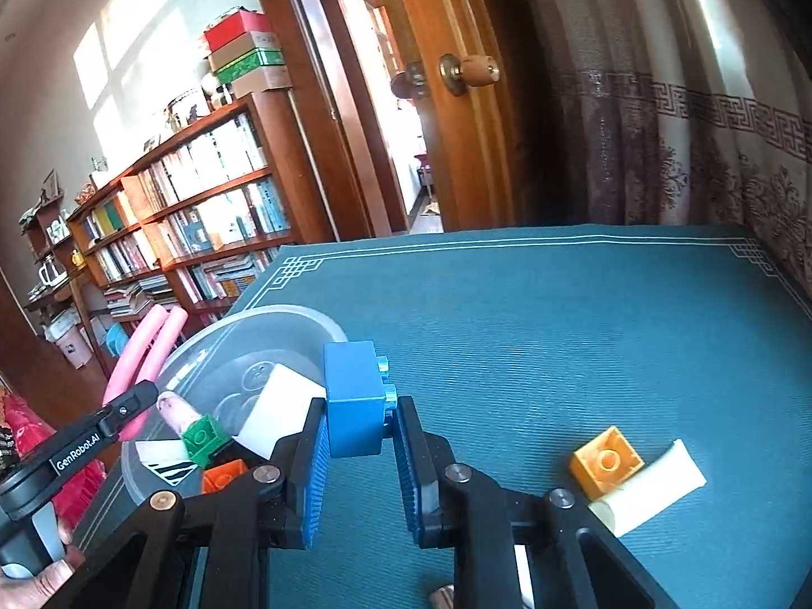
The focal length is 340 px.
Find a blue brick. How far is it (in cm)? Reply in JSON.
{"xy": [355, 406], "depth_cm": 10.7}
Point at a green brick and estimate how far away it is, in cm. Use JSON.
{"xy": [204, 439], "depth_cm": 23.4}
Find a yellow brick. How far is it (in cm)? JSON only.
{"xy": [608, 462], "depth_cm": 13.7}
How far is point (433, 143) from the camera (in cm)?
44.7
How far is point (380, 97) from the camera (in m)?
2.15
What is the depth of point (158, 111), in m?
1.09
